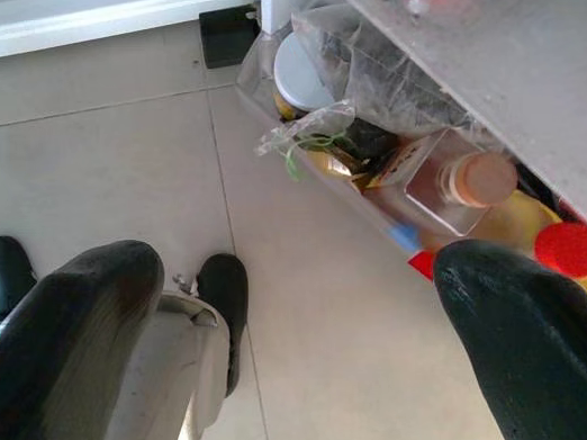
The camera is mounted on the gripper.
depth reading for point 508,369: 79 millimetres
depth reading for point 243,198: 635 millimetres
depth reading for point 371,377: 643 millimetres
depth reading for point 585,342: 65 millimetres
